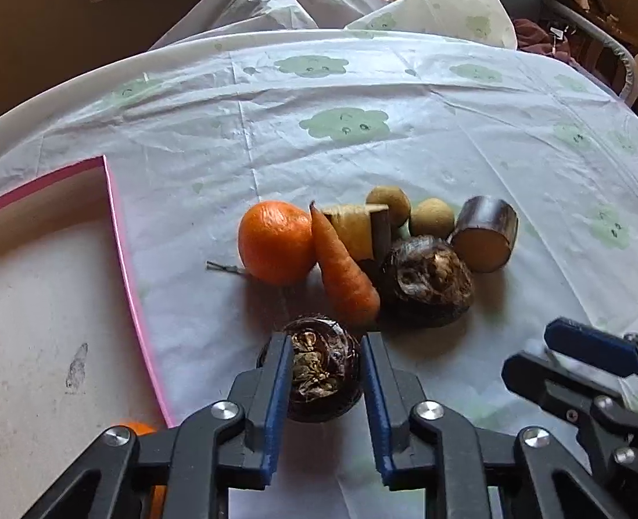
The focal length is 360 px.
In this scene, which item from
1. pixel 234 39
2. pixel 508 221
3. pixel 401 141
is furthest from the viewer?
pixel 234 39

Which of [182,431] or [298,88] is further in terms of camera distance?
[298,88]

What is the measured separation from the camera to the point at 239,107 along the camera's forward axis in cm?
24.8

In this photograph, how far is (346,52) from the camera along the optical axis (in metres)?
0.314

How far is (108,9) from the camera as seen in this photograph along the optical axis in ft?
2.211

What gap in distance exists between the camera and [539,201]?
221 mm

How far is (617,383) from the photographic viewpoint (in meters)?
0.145

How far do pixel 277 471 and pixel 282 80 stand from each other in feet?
0.911

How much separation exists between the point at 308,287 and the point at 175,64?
0.835ft

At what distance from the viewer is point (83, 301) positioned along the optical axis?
0.155 m

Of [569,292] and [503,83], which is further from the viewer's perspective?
[503,83]

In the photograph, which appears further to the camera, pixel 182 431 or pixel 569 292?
pixel 569 292

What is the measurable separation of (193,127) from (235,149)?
0.042m

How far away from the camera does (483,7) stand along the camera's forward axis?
0.450 metres

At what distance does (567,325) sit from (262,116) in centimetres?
23.8

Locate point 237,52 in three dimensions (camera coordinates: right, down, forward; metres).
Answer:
(-0.079, -0.198, 0.296)

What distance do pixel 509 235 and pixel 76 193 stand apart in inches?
9.59

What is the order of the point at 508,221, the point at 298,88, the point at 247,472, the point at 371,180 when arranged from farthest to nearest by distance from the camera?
the point at 298,88 > the point at 371,180 > the point at 508,221 > the point at 247,472

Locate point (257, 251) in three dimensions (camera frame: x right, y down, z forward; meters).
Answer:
(-0.027, -0.003, 0.153)

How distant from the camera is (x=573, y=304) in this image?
0.574ft

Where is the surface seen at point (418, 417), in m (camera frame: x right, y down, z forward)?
(0.023, 0.037, 0.076)

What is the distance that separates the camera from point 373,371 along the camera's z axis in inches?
3.85

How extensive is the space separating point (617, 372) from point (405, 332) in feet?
0.369
